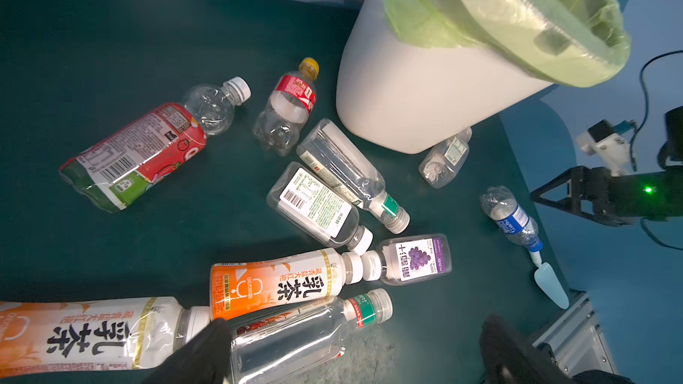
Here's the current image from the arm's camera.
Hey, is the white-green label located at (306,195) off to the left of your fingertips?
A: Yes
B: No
A: Yes

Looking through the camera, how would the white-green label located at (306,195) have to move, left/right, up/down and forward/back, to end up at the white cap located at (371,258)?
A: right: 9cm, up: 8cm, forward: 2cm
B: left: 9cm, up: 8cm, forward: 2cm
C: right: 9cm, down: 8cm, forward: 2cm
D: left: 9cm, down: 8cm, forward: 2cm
C: right: 9cm, down: 8cm, forward: 2cm

